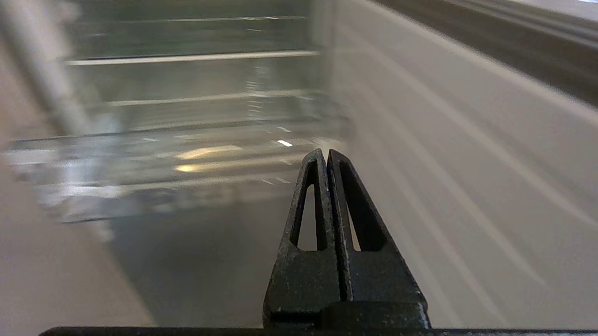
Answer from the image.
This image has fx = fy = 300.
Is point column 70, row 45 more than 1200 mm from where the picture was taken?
no
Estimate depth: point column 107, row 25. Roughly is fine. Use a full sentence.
Seen from the camera, point column 107, row 25 lies at a depth of 552 mm.
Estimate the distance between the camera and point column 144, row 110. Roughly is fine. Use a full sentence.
The scene depth at point column 144, row 110 is 649 mm.
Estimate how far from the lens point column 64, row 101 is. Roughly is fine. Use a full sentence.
From the viewpoint of this photo, point column 64, row 101 is 585 mm away.
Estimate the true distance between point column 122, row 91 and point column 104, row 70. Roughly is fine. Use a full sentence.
The distance of point column 122, row 91 from point column 104, row 70 is about 48 mm.
